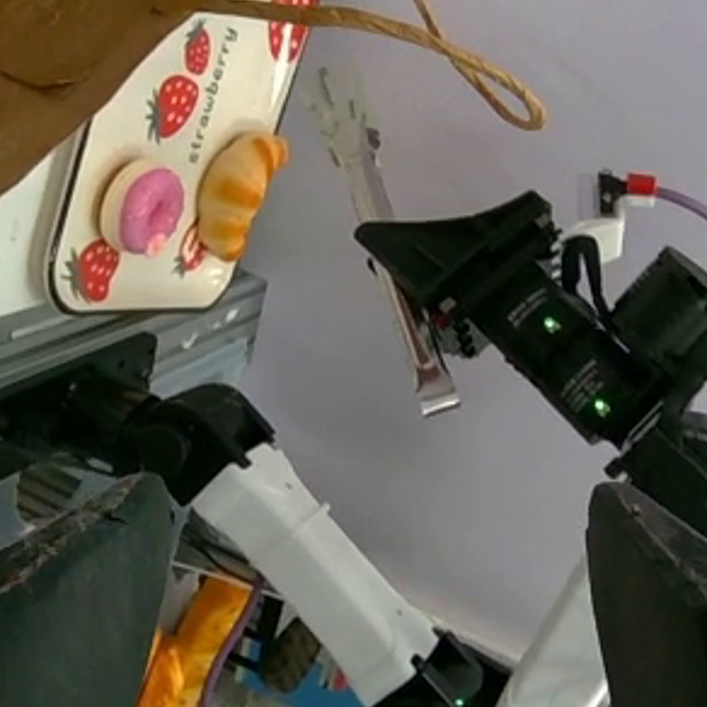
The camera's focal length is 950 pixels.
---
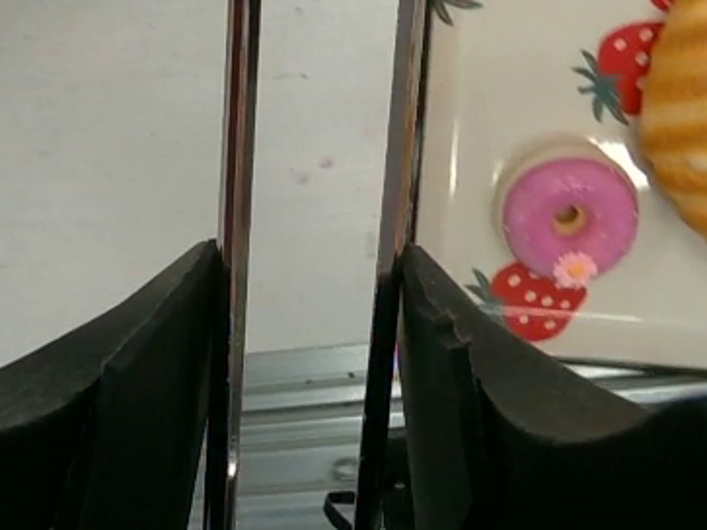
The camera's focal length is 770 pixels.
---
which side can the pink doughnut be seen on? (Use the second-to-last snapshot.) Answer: left
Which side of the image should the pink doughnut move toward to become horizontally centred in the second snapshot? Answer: left
